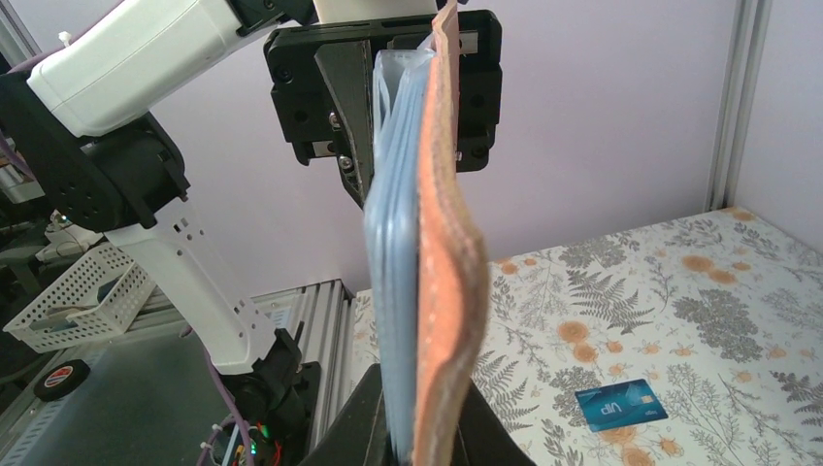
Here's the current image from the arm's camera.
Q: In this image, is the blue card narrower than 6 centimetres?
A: Yes
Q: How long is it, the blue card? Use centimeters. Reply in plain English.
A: It's 8.4 centimetres long.
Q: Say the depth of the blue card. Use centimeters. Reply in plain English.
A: Maybe 47.9 centimetres.
